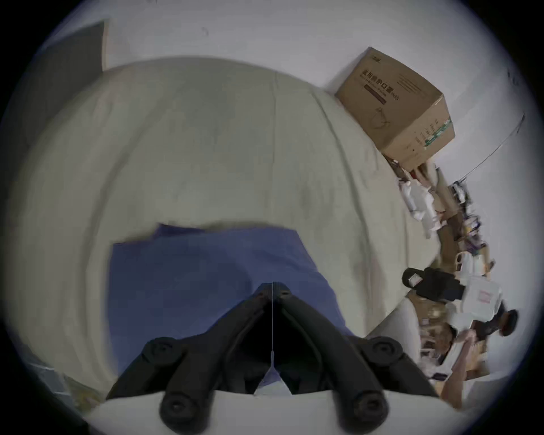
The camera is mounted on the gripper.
- Between the spot at [358, 245] and the spot at [233, 147], which is at greater depth? Reply in plain English.
- Comparing the spot at [358, 245] with the spot at [233, 147], the object at greater depth is the spot at [358, 245].
- Relative to the spot at [330, 251], how far back does the spot at [362, 110] sit, in cm? Reply in plain English.
- Seen from the camera, the spot at [362, 110] lies further off than the spot at [330, 251] by about 48.9 centimeters.
- Please tell me the depth of the spot at [309, 236] as seen from the camera. Report lengths in cm. Reply in plain English.
- The z-distance from the camera to the spot at [309, 236] is 22.0 centimeters.
- Is the spot at [199, 100] located more distant from the camera compared to the spot at [309, 90]? (Y/N)
- N.
- Q: distance between the spot at [309, 236] and the spot at [330, 251], in cm? Reply in plain English.
- The actual distance between the spot at [309, 236] and the spot at [330, 251] is close to 4.3 centimeters.
